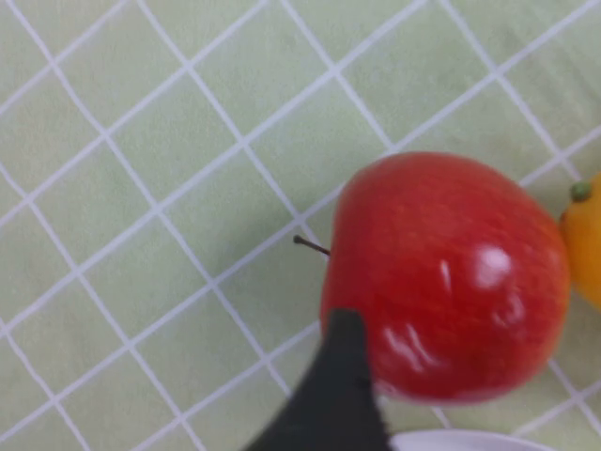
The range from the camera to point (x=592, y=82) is 21.1 centimeters.
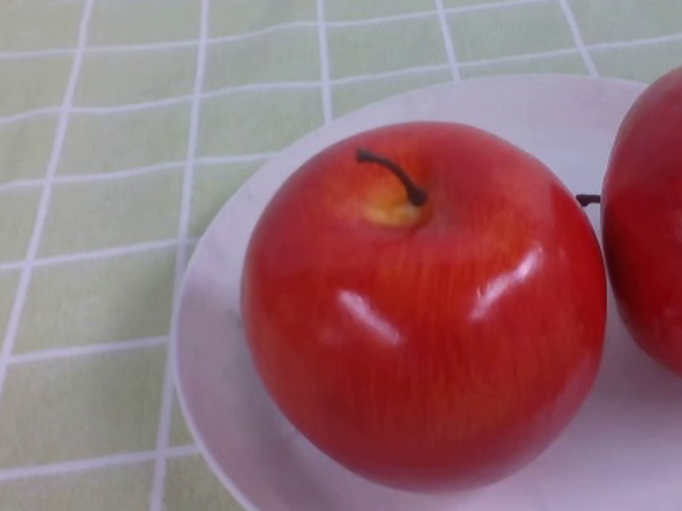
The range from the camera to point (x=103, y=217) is 33.9 centimeters.
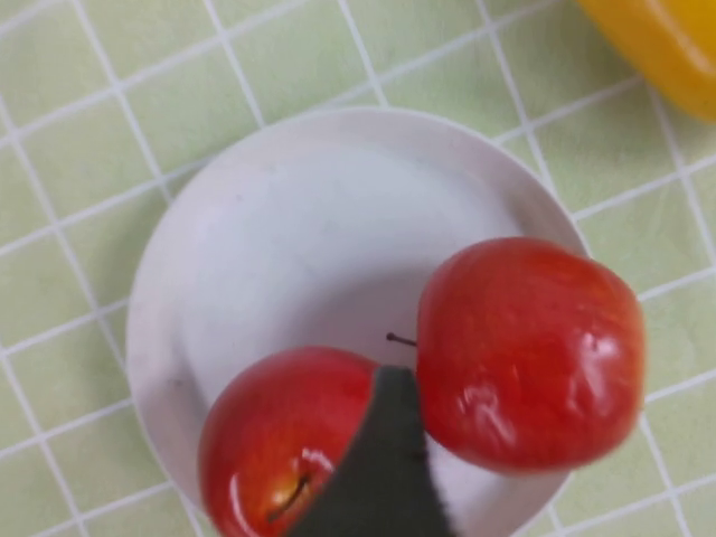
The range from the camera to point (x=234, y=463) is 4.4 centimeters.
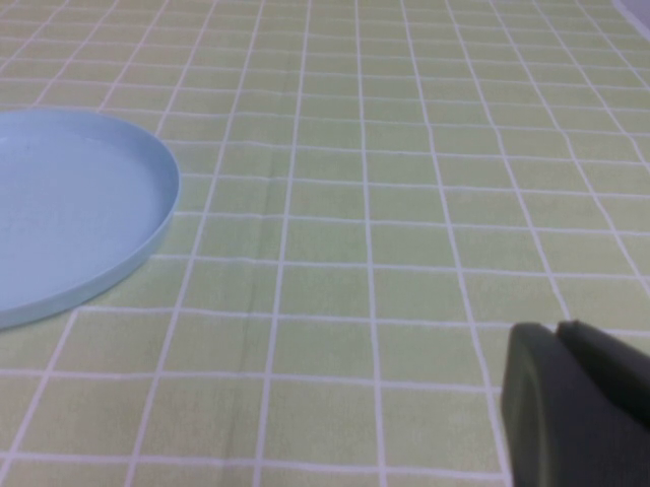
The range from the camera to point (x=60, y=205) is 37.7 centimeters.
